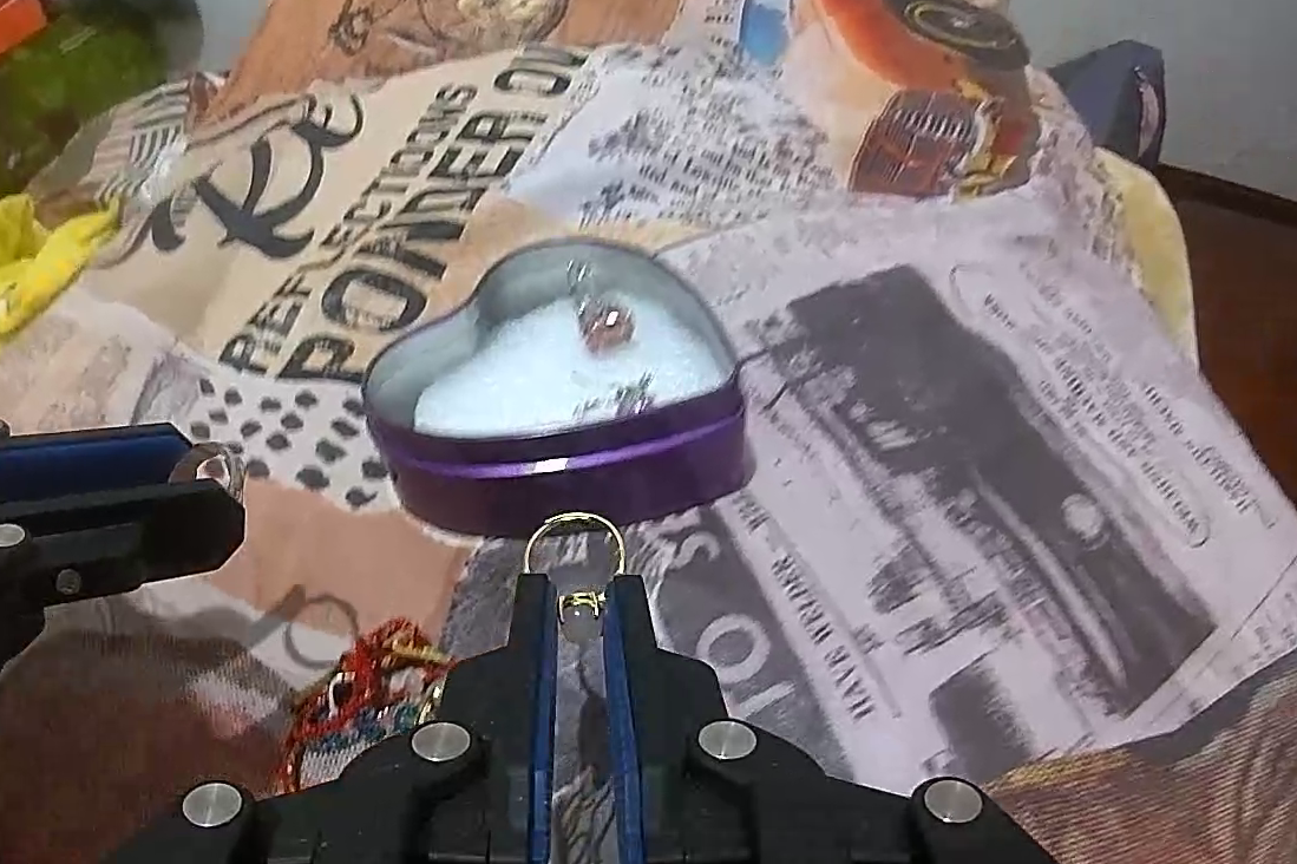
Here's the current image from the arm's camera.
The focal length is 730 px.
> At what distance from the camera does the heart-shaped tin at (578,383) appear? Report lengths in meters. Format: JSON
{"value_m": 0.203}
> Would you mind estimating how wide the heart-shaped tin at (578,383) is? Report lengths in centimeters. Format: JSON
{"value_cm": 9.6}
